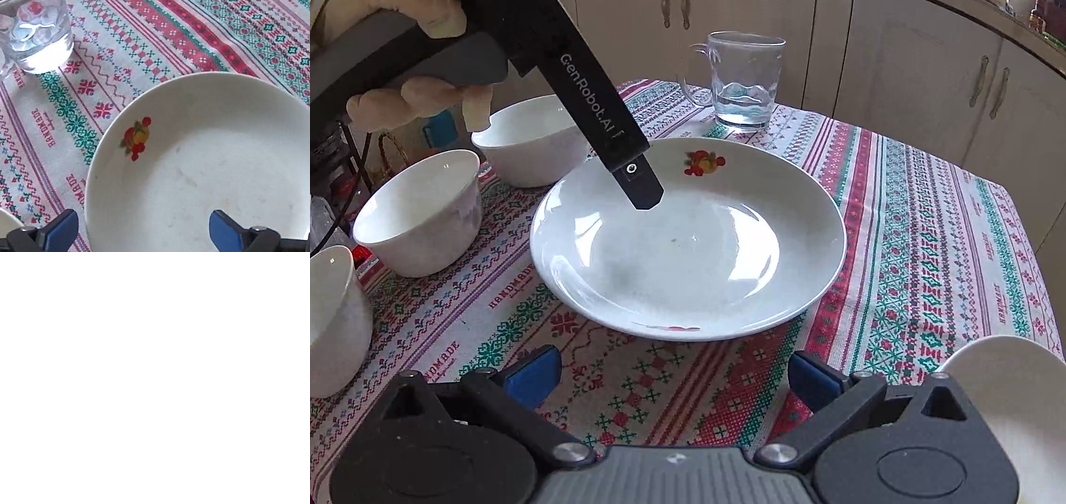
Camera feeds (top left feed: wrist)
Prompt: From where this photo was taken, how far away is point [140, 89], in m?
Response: approximately 0.231 m

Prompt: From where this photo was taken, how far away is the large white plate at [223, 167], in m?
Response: approximately 0.201 m

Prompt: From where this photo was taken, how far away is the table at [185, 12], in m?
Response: approximately 0.273 m

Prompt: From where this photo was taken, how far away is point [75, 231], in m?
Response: approximately 0.130 m

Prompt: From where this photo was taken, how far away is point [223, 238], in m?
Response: approximately 0.124 m

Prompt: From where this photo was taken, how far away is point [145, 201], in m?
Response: approximately 0.189 m

